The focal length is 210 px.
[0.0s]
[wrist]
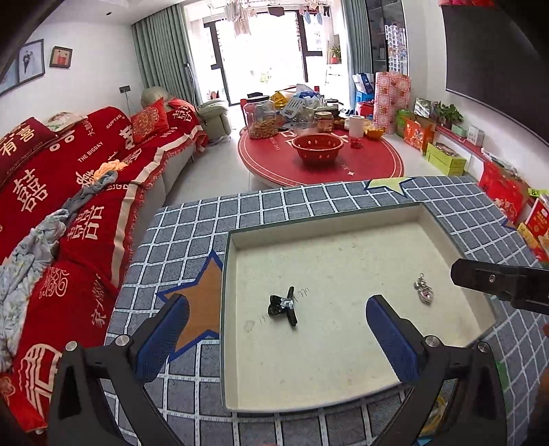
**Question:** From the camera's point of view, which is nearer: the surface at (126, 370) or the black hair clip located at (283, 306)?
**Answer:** the surface at (126, 370)

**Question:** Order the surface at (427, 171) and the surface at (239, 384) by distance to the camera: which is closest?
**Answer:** the surface at (239, 384)

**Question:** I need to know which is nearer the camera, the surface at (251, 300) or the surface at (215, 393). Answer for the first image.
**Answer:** the surface at (215, 393)

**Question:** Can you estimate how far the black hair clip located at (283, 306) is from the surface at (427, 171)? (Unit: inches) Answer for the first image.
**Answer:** ~72.8in

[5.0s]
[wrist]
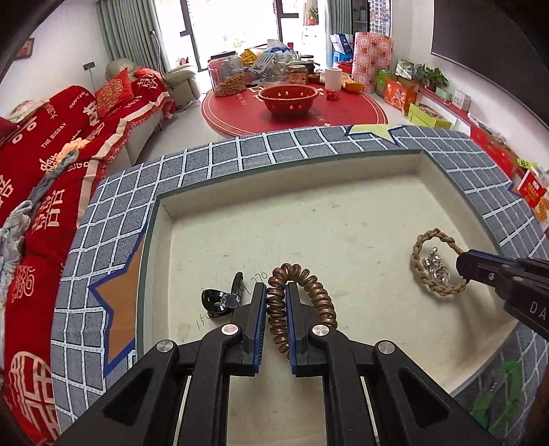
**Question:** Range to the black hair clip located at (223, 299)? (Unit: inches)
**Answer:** ~4.9in

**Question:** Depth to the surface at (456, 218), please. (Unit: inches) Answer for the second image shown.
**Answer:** ~6.4in

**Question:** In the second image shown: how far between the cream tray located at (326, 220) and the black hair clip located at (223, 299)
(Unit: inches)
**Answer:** ~4.2in

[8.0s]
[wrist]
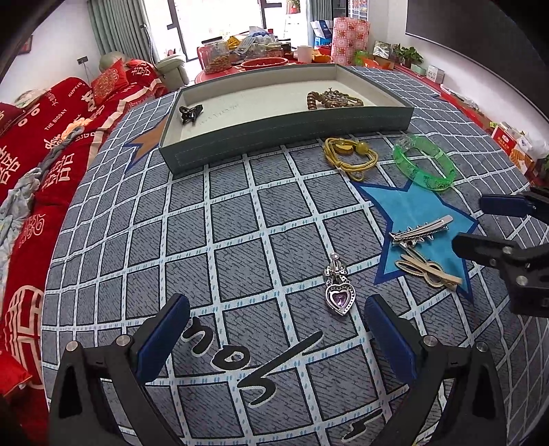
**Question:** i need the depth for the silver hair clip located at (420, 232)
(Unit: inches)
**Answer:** ~5.1in

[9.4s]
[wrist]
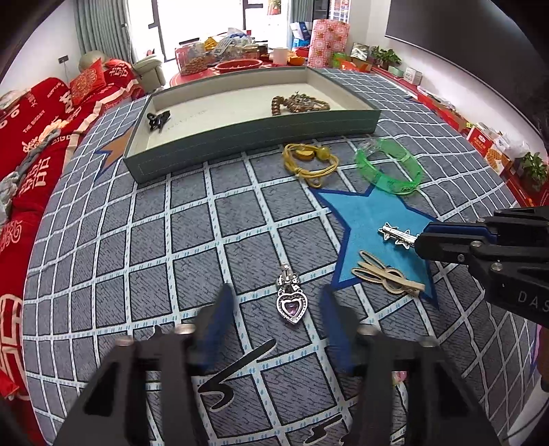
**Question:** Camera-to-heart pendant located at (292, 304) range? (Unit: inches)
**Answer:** ~4.7in

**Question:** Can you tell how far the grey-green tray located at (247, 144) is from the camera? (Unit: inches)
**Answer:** ~7.6in

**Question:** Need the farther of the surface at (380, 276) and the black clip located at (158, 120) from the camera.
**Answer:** the black clip located at (158, 120)

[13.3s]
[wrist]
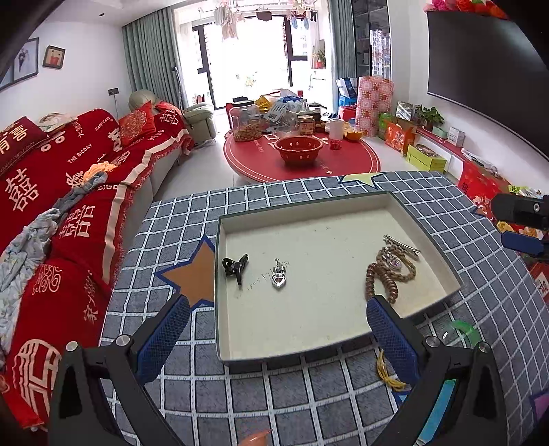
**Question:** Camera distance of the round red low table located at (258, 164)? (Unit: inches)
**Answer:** ~30.8in

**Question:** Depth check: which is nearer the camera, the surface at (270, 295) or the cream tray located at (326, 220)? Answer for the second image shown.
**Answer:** the surface at (270, 295)

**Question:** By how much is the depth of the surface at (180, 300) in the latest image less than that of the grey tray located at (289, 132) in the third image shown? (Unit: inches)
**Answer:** 3.6in

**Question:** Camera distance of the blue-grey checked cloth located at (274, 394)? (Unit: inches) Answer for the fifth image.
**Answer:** ~6.3in

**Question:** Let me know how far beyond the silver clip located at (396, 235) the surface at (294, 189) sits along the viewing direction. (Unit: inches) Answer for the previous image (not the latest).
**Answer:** ~1.2in

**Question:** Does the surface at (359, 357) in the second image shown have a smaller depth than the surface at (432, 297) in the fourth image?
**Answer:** yes

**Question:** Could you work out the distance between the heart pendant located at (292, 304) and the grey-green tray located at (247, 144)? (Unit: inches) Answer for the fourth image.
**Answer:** ~6.0in

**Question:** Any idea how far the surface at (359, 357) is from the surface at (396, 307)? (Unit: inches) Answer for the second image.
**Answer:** ~3.4in

